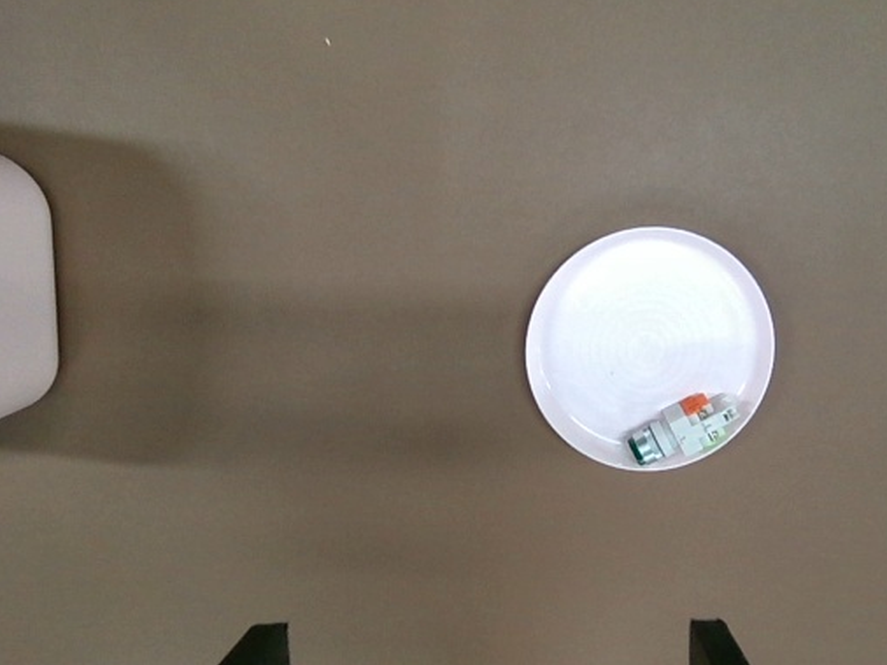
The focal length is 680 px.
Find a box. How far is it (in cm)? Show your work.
Position in the image: (4, 295)
Endpoints: (14, 164), (14, 411)
Span in the image = 411 - 164 = 247 px
True span ≈ 18.0 cm
Distance = focal length · true span / span in the image = 680 · 18.0 / 247 = 49.6 cm
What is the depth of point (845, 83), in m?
0.472
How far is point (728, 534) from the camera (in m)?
0.555
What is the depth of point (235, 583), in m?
0.586
